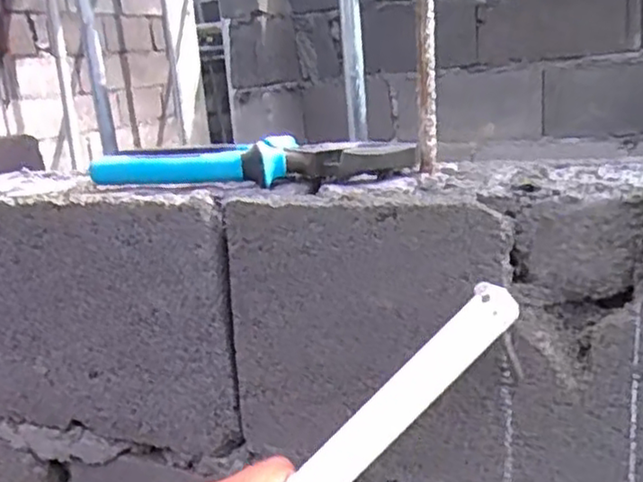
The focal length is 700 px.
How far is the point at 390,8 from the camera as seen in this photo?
6.786 feet

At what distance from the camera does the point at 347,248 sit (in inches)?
16.16

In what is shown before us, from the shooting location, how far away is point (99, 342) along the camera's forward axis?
51.1 cm

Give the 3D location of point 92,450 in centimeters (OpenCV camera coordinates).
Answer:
(-18.4, 16.8, 55.0)

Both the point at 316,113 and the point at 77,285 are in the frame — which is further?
the point at 316,113

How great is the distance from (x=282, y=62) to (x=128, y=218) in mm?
1787

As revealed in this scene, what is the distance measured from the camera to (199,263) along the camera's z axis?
45.5 cm

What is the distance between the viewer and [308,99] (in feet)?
7.530

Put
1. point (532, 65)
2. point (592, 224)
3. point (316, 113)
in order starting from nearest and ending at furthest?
point (592, 224), point (532, 65), point (316, 113)

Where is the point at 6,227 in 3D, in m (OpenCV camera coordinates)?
(-0.240, -0.011, 0.519)

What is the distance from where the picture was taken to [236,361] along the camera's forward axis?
46.5 centimetres

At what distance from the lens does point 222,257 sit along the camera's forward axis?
45.0 cm

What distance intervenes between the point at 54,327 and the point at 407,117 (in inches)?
69.41

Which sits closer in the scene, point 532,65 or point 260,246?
point 260,246

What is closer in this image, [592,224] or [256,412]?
[592,224]

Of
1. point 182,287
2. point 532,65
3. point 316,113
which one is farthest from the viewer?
point 316,113

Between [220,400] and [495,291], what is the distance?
225 mm

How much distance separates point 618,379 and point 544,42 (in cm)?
169.4

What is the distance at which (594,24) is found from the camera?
1.823 meters

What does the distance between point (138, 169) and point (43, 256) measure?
4.13 inches

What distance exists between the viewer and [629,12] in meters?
1.781

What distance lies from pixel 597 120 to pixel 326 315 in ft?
5.402

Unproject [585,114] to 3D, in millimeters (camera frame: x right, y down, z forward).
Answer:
(696, -333, 1879)
